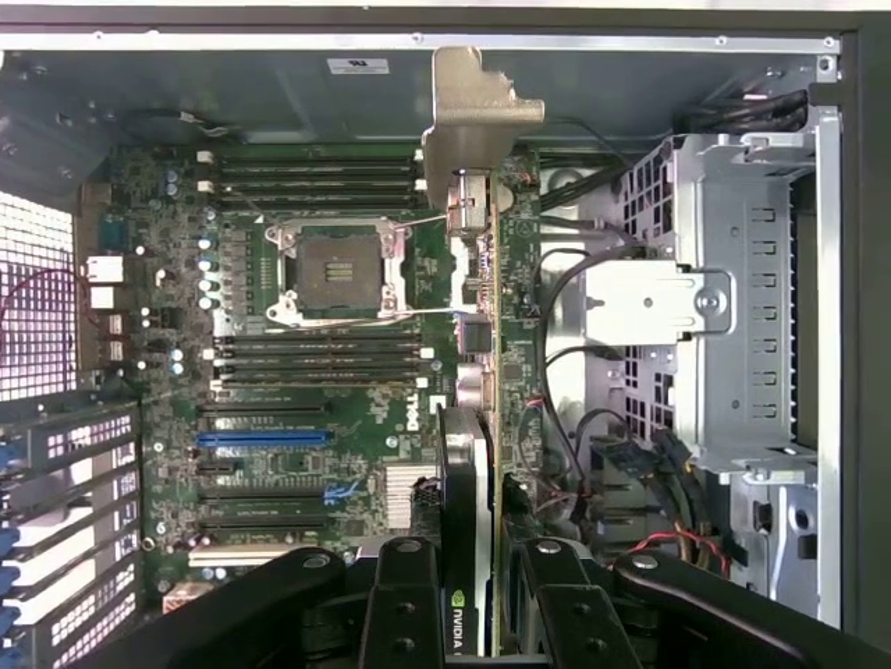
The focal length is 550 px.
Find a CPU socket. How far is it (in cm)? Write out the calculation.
Location: (338, 264)
Endpoints: (278, 273), (400, 271)
Apparent size = √((400 - 278)² + (273 - 271)²) = 122 px
Real size ≈ 8.6 cm
Depth = focal length · real size / apparent size = 550 · 8.6 / 122 = 38.8 cm
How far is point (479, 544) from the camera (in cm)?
13.3
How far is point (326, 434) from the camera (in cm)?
38.5
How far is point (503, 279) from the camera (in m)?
0.391
